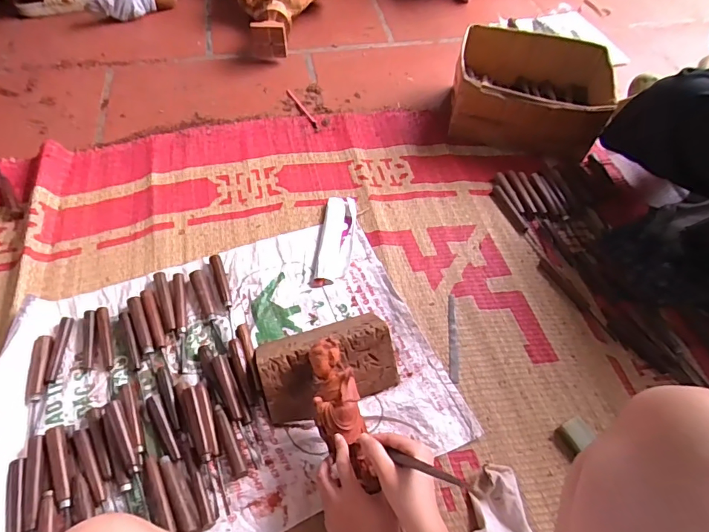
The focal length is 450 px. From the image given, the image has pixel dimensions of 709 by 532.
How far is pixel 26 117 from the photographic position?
1036 mm

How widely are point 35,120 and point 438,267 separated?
38.42 inches

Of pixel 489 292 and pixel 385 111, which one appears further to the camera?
pixel 385 111

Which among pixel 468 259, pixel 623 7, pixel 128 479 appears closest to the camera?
pixel 128 479

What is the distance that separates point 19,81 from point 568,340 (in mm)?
1369

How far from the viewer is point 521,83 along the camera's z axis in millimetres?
1075

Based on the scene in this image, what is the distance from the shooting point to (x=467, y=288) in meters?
0.819

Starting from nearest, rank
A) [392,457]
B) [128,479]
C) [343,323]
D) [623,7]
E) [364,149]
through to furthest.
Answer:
[392,457]
[128,479]
[343,323]
[364,149]
[623,7]

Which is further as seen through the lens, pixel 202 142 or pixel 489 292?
pixel 202 142

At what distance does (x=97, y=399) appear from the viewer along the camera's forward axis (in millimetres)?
680

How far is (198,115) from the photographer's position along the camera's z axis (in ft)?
3.468

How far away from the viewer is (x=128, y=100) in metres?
1.078

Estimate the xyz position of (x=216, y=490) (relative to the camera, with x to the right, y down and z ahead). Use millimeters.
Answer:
(-192, 311, 619)

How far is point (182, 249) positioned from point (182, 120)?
0.373m

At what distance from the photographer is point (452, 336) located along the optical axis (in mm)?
771

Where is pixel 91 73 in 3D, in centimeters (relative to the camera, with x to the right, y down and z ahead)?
(-66.7, -48.6, 112.7)

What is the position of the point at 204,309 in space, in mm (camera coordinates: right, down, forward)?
(-259, 75, 766)

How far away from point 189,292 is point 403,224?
42.5cm

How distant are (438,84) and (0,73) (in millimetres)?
1091

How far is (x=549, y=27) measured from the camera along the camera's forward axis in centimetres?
126.6

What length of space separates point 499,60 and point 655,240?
0.559m

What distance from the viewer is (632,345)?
777 millimetres

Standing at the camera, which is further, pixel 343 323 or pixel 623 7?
pixel 623 7
